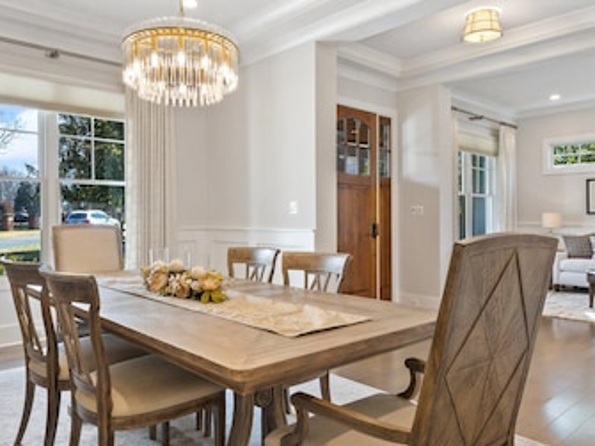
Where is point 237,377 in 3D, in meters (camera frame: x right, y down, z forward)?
(-0.16, 0.40, 1.29)

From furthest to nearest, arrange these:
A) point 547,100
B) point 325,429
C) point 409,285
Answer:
point 547,100, point 409,285, point 325,429

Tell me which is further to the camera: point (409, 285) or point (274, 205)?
point (409, 285)

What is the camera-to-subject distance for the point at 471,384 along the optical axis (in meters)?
1.23

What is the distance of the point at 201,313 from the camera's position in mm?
2020

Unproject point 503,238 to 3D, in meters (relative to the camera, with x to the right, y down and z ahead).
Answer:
(0.48, 0.04, 1.18)

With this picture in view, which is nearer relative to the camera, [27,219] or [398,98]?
[27,219]

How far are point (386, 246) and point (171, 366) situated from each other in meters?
4.42

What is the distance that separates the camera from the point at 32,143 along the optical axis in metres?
4.48

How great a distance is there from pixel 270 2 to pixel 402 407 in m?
3.59

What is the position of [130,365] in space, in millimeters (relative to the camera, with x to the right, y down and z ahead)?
(-719, 610, 2105)

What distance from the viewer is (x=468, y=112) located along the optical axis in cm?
738

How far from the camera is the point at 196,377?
1.99 meters

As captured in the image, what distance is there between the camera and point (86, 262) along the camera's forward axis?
3458mm

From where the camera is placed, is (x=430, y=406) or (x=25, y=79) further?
(x=25, y=79)

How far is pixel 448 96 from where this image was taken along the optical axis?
618 cm

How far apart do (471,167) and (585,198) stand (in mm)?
1914

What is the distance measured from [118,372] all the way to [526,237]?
1.63m

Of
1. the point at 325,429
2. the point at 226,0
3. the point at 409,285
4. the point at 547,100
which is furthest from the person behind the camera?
the point at 547,100

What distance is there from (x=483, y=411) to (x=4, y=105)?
14.9 feet

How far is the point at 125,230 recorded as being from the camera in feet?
15.9

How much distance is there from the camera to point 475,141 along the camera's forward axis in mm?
7835

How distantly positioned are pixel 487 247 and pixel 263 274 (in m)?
2.27
